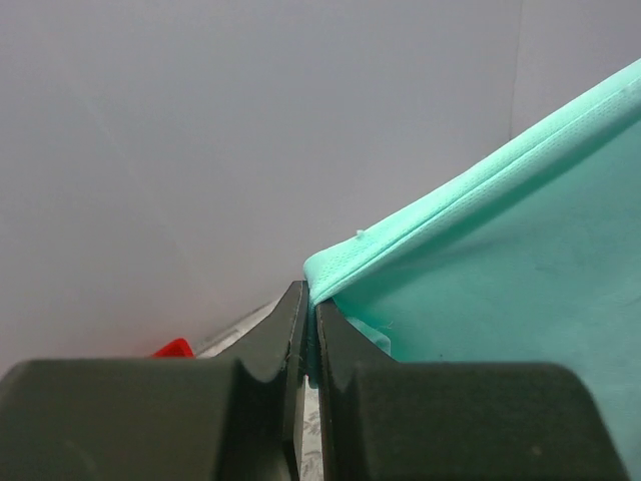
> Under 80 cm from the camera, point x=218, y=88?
yes
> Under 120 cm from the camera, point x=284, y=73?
yes
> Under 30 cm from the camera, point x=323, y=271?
yes
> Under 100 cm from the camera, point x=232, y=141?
yes
